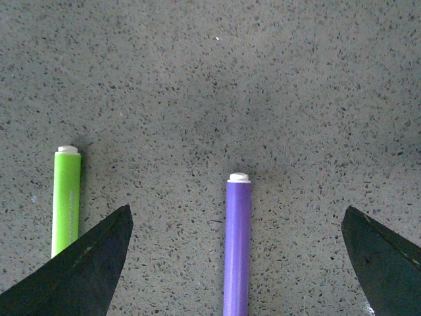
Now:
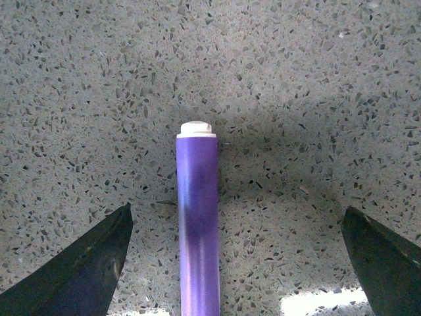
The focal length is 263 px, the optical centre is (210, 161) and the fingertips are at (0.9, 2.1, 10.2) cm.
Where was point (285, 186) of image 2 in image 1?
[290, 214]
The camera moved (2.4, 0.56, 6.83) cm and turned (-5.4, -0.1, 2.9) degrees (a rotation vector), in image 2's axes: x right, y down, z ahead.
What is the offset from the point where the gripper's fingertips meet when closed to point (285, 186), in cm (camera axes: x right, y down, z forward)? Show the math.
Same point in image 1: (290, 214)
Lens distortion: small
Without the rotation = (290, 214) rotated by (5.4, 0.1, -2.9) degrees = (291, 185)
Parallax in x = 291 - 285 = 6 px, too small to triangulate
Depth by eye ≈ 10.6 cm
Right of the camera = (x - centre x) * depth / focal length = (285 - 210) * 10.6 / 263 = 3.0 cm
Down from the camera = (y - centre y) * depth / focal length = (186 - 161) * 10.6 / 263 = 1.0 cm
From the fingertips = (right, down, depth) - fingertips = (3.0, 1.0, 10.6) - (0.9, 2.1, 10.2) = (2.1, -1.1, 0.4) cm
Would the fingertips close on that exact spot? maybe
